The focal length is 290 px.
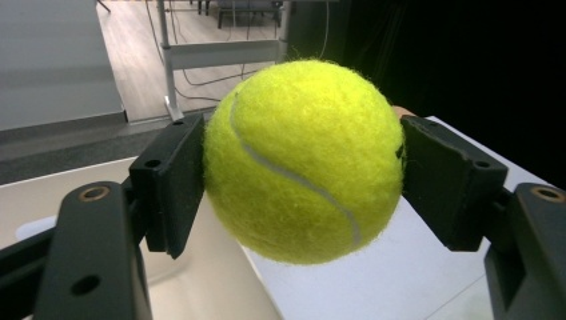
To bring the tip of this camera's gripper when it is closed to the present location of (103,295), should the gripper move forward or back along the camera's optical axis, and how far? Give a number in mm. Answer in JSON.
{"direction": "back", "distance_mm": 64}

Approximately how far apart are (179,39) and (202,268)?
3.13 metres

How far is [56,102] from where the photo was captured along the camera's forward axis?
1459mm

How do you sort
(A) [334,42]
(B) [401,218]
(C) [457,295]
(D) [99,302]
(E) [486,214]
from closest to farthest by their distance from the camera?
(D) [99,302] → (E) [486,214] → (C) [457,295] → (B) [401,218] → (A) [334,42]

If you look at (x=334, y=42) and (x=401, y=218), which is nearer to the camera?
(x=401, y=218)

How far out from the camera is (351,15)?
1.66 m

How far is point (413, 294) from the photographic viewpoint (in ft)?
1.07

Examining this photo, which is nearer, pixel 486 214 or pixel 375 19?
pixel 486 214

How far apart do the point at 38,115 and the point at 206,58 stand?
913 millimetres

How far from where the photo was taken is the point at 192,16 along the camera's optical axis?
145.05 inches

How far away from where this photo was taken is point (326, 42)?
1.87 m

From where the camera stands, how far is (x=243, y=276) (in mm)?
185

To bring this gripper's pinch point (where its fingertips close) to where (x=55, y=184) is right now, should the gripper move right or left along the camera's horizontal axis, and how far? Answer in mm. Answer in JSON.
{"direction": "left", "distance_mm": 170}

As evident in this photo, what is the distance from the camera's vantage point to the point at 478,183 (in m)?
0.07

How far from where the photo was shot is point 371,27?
156.4 centimetres

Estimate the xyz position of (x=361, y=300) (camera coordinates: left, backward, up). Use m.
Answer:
(-0.084, -0.310, -0.151)

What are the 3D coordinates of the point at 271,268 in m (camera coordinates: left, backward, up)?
(0.013, -0.327, -0.123)

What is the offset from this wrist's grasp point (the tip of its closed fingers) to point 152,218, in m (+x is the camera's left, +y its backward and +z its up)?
(0.037, 0.036, -0.019)

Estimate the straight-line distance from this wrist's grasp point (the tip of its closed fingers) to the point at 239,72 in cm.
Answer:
247.5

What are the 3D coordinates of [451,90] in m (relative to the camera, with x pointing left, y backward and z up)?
(-0.778, -1.326, 0.324)

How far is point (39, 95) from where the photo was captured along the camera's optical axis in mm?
1407

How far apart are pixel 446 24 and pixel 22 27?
1846mm

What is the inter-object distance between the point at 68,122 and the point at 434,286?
5.916 feet

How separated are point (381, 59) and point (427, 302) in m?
1.43

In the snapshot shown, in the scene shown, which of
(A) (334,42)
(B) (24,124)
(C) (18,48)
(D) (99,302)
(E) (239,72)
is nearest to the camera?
(D) (99,302)

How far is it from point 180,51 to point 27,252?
5.776 feet

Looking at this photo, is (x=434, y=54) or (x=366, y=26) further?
(x=366, y=26)
